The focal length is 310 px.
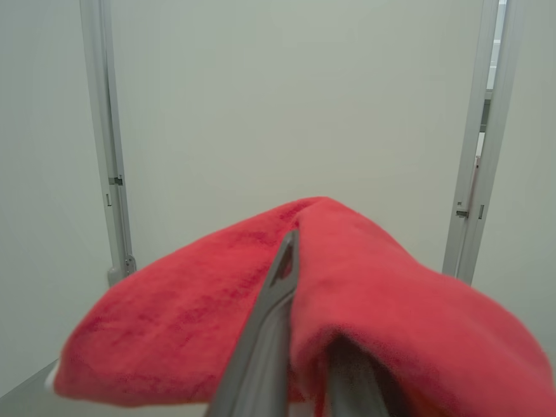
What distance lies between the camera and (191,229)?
0.979 meters

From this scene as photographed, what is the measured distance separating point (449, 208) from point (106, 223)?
928 mm

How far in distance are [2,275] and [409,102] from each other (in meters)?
0.975

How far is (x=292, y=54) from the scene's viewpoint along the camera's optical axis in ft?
2.561

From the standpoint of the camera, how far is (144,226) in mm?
1031

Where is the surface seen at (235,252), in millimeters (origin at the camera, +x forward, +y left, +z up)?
(118, 16, -17)

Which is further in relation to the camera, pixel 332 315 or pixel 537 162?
pixel 537 162

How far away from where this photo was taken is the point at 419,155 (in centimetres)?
74.1

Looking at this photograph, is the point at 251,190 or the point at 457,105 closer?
the point at 457,105

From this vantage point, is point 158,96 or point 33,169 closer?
point 33,169

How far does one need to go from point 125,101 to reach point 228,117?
0.337m

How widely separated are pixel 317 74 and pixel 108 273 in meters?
0.808

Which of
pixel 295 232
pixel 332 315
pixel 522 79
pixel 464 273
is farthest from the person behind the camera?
pixel 464 273

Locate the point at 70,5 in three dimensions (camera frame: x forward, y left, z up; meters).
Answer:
(0.748, 0.492, 0.481)

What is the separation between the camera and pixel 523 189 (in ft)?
2.235

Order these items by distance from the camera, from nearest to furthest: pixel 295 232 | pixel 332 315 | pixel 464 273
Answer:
pixel 332 315 < pixel 295 232 < pixel 464 273

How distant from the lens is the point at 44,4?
0.694 metres

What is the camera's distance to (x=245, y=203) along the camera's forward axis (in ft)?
2.973

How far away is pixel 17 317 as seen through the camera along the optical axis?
69.7 centimetres

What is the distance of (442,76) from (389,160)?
22.0 cm

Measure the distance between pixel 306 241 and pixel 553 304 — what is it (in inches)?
36.35

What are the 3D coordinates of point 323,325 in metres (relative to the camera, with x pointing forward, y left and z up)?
(0.064, -0.009, -0.024)

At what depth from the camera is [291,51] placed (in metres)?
0.780
